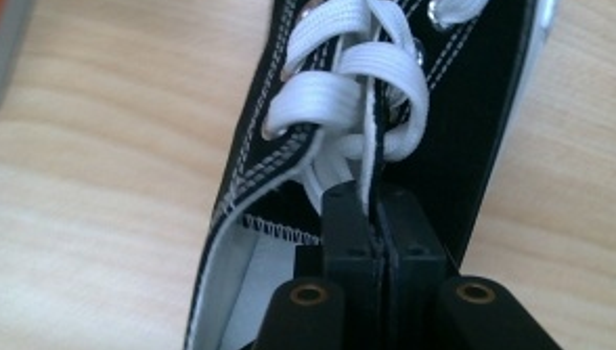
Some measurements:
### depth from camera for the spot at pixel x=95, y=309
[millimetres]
Estimated at 173 millimetres.

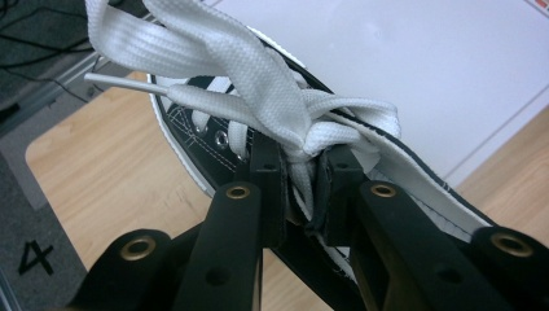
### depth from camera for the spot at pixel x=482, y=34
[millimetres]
Estimated at 246 millimetres.

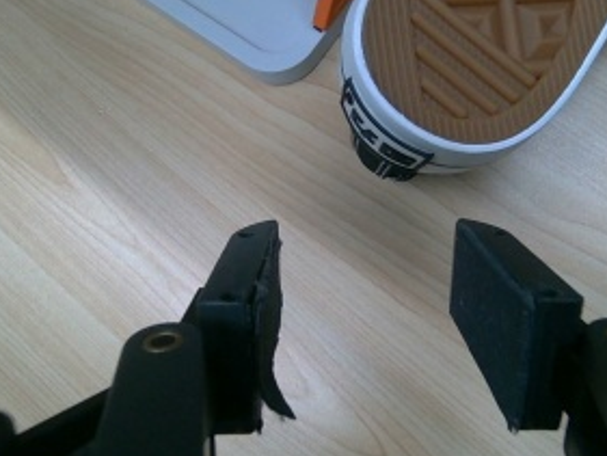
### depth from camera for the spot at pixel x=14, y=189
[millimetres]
Estimated at 242 millimetres.

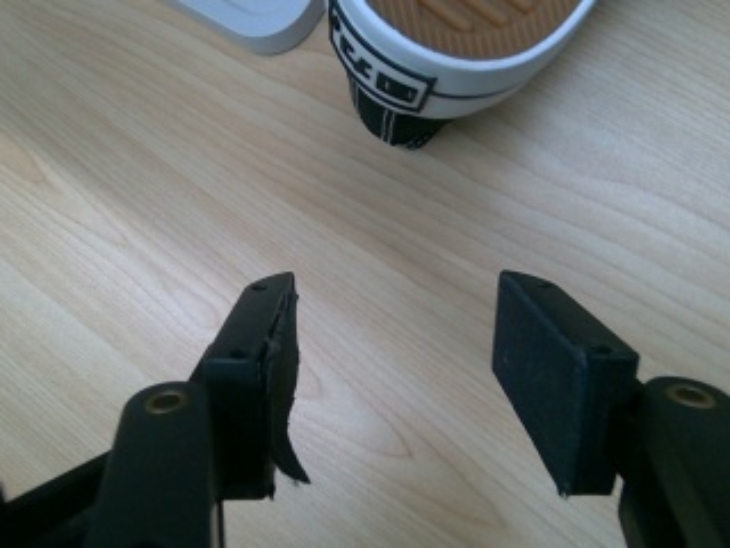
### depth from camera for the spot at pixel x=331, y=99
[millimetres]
Estimated at 200 millimetres.

